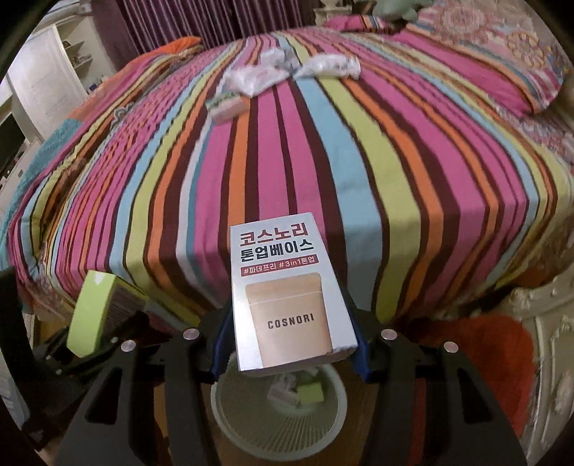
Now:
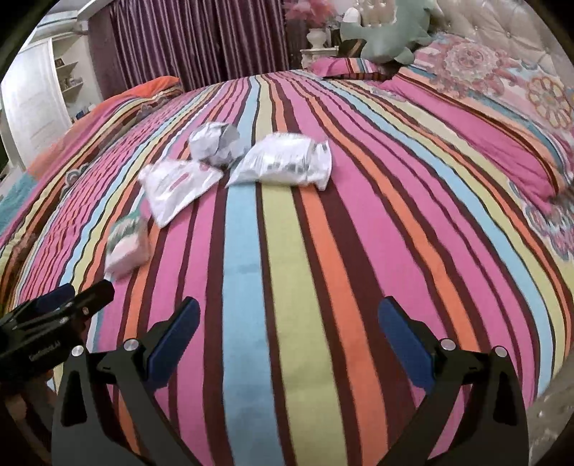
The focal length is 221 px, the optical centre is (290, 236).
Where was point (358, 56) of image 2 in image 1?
[370, 14]
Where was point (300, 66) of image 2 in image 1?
[314, 24]
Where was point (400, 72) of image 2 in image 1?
[407, 27]
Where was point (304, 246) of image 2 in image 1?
[351, 97]
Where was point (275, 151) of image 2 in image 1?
[324, 60]
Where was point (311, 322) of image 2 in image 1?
[363, 117]
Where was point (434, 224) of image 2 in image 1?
[426, 97]
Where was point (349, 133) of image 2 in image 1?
[368, 61]
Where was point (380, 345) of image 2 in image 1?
[402, 126]
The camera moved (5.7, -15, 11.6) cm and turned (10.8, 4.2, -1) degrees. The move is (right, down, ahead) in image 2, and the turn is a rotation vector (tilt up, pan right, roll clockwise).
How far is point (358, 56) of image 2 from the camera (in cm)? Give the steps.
Match in image 1: (370, 14)
Lens distortion: too large to triangulate
Depth ≈ 73.8 cm
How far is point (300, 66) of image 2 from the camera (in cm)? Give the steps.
Match in image 1: (314, 24)
Lens distortion: too large to triangulate
Depth ≈ 190.1 cm
